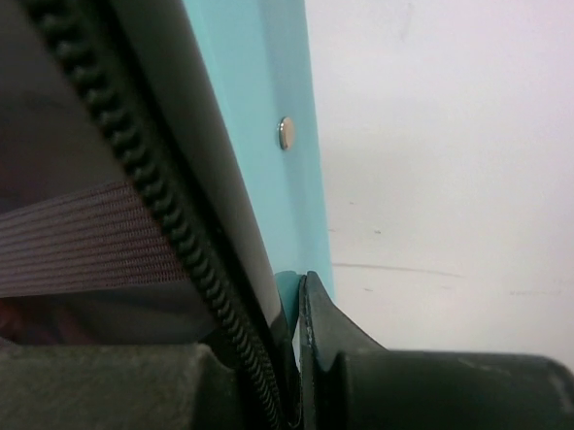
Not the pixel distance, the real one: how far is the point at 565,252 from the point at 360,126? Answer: 21.2 centimetres
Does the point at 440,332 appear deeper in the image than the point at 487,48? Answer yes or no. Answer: Yes
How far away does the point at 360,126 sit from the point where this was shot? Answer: 31.7 centimetres
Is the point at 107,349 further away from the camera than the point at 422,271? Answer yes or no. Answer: No
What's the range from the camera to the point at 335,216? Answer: 36.8 centimetres
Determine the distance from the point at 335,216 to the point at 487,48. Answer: 18.2 centimetres
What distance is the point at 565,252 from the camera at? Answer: 33.0 centimetres
